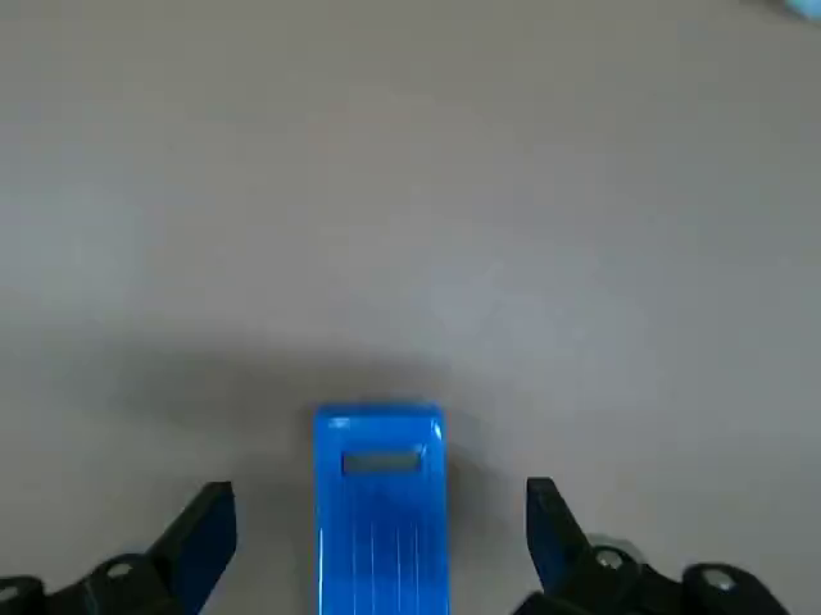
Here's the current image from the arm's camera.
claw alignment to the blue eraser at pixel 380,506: 0.00 metres left / 0.02 metres down
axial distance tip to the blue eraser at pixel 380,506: 0.03 metres
